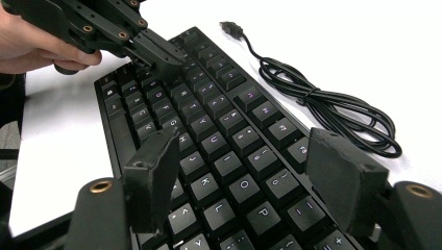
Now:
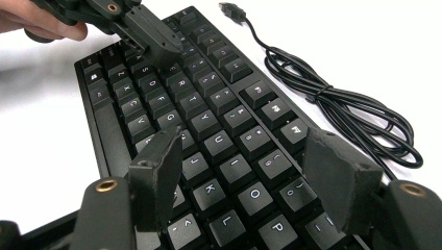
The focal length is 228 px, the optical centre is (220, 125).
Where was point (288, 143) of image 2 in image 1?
[274, 139]
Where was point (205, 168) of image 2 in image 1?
[202, 164]
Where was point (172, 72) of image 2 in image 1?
[176, 84]
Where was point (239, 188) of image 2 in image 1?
[231, 180]
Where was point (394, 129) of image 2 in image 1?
[377, 125]
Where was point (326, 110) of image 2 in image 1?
[314, 111]
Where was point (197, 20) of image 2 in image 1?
[199, 38]
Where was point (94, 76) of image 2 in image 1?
[110, 92]
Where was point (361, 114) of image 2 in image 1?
[347, 112]
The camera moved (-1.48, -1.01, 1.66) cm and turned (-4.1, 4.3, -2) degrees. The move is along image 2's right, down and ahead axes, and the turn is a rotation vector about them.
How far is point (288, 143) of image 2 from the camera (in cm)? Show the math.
Same point in image 1: (274, 139)
Lens distortion: small
Without the rotation = (274, 139) rotated by (4.1, -4.3, 2) degrees = (256, 124)
Shift in x = 256 − 288 = -32 px
Pixels from centre = 256 − 220 = 36 px
Depth = (focal length × move right − pixels from centre × move ahead) ÷ shift = (228 × (-1.48) − 36 × 1.66) ÷ (-32) = (-337.44 − 59.76) ÷ (-32) = -397.2 ÷ (-32) = 12.4 cm
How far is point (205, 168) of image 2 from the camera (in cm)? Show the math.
Same point in image 1: (202, 164)
Lens distortion: small
Without the rotation = (202, 164) rotated by (4.1, -4.3, 2) degrees = (184, 147)
Shift in x = 184 − 205 = -21 px
Pixels from centre = 184 − 220 = -36 px
Depth = (focal length × move right − pixels from centre × move ahead) ÷ shift = (228 × (-1.48) − (-36) × 1.66) ÷ (-21) = (-337.44 − (-59.76)) ÷ (-21) = -277.68 ÷ (-21) = 13.2 cm
